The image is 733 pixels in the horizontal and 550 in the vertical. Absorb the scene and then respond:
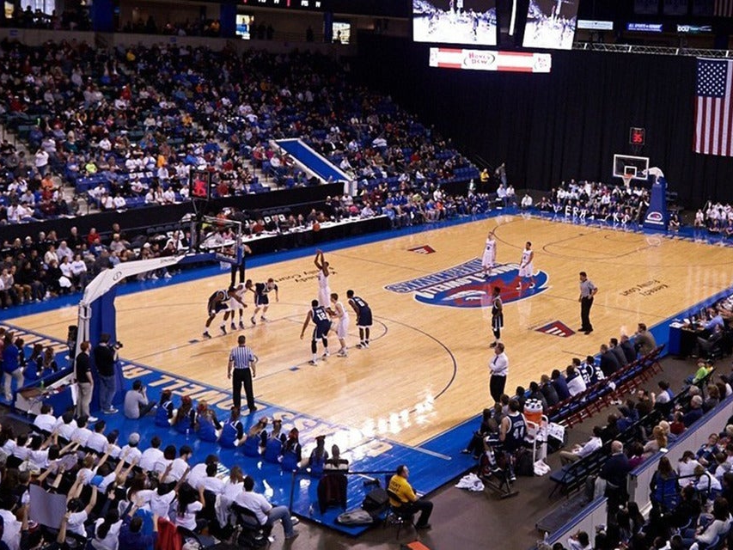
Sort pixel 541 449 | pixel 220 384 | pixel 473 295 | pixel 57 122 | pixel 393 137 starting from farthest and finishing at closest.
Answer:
pixel 393 137
pixel 57 122
pixel 473 295
pixel 220 384
pixel 541 449

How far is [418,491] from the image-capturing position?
50.2 feet

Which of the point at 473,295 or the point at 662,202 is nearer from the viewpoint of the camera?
the point at 473,295

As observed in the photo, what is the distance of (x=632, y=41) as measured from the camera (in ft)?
158

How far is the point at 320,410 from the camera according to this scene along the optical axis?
18.5 meters

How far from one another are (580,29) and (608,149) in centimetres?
1023

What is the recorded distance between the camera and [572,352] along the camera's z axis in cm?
2171

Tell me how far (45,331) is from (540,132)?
2419 cm

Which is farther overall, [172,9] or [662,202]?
[172,9]

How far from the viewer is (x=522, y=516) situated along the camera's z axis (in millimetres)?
14350

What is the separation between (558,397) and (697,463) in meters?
4.57

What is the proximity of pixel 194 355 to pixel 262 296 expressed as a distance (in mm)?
2008

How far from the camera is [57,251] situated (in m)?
26.9

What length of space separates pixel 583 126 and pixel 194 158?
14813mm

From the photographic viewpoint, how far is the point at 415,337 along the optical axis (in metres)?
22.8

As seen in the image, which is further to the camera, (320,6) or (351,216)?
(320,6)

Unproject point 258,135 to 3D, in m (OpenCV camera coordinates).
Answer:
(-3.43, -4.48, 38.26)

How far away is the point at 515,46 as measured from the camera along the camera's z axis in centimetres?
3605

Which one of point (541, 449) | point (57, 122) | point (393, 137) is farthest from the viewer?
point (393, 137)

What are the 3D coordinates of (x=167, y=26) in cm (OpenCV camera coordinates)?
(-697, -883, 4272)

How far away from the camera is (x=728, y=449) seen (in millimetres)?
13095

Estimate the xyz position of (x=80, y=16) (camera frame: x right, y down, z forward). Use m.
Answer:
(-9.39, -8.55, 40.21)

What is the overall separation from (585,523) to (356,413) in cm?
586
